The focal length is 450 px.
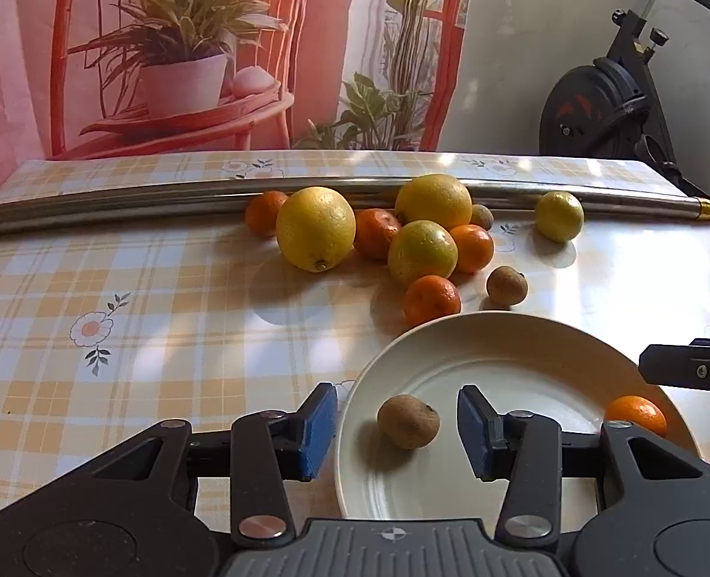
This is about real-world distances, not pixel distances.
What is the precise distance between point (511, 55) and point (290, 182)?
4.382ft

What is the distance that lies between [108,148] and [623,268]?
0.653 meters

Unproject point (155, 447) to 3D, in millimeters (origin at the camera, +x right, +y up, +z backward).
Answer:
(-45, -35, -89)

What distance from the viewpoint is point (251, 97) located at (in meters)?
0.676

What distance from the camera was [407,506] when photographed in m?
0.188

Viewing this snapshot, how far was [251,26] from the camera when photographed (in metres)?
0.595

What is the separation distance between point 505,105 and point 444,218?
1354mm

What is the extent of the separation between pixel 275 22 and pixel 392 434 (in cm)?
66.1

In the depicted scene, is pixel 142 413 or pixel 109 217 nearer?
pixel 142 413

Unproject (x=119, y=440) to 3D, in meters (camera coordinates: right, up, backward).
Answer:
(-0.123, -0.077, -0.200)

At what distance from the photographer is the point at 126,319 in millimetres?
265

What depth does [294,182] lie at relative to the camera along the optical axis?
1.180 ft

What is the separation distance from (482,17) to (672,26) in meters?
0.648

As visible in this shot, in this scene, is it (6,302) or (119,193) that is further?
(119,193)

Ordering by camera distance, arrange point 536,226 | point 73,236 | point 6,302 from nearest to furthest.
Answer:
point 6,302, point 73,236, point 536,226

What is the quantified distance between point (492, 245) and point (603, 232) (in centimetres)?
16.9

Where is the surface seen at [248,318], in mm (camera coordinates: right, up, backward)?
(-67, -18, -277)

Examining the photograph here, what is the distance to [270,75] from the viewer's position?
68.0 centimetres

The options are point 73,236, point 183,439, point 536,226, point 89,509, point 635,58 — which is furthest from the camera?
point 635,58

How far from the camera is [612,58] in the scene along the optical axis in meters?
1.040

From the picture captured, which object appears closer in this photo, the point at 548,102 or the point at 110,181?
the point at 110,181

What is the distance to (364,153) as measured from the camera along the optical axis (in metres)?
0.493

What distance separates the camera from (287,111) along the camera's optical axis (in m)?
0.754
